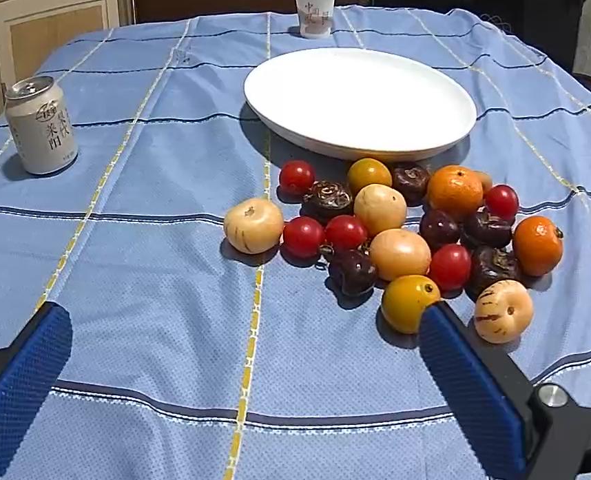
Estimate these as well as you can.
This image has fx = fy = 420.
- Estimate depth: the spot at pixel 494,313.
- 24.0 cm
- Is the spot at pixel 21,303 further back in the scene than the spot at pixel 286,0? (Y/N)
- N
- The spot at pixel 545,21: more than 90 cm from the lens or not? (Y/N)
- Y
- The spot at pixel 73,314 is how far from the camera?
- 26.0 cm
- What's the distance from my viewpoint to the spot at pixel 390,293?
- 25.4 cm
